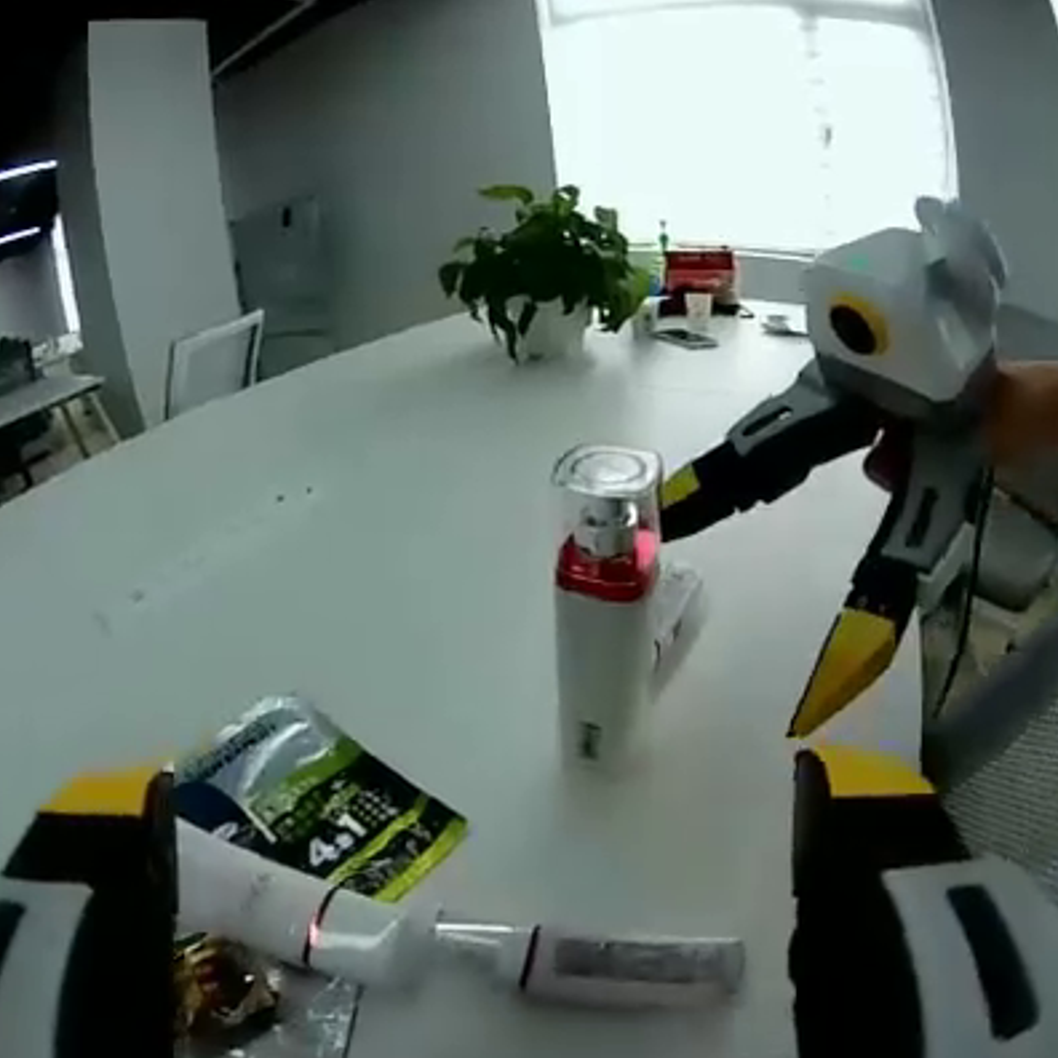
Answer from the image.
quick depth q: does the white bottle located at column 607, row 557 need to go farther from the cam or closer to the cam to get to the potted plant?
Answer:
farther
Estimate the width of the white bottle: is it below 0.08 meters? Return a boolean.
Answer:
True
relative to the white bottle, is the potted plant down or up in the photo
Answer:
up
